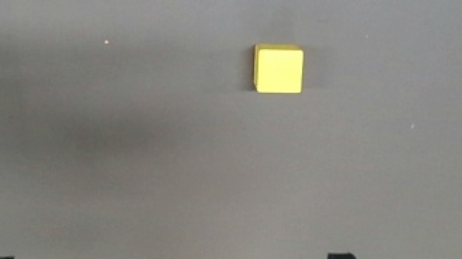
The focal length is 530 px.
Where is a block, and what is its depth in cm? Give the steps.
Pixel: (279, 68)
Edges: (253, 68), (302, 68)
Size in pixels = 302 - 253 = 49 px
Real size ≈ 5.5 cm
Distance from the camera = focal length · real size / size in pixels = 530 · 5.5 / 49 = 59.5 cm
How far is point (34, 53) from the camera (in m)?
0.640
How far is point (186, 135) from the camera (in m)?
0.660
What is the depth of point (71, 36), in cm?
63.6
